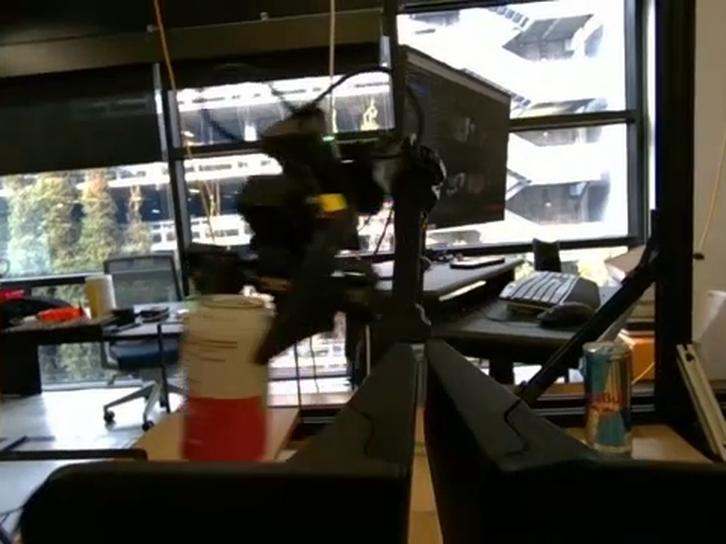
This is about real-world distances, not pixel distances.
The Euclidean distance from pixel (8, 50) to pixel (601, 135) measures 3855 millimetres.
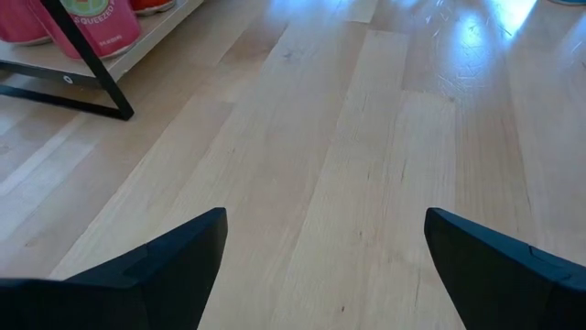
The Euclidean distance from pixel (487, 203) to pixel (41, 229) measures 304 millimetres.
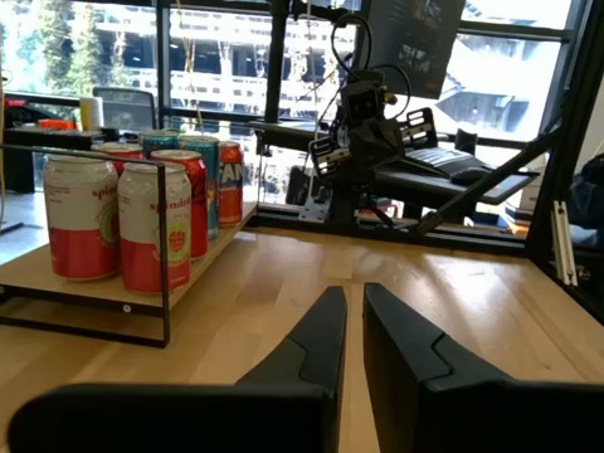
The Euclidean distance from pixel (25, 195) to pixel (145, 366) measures 3358 millimetres.
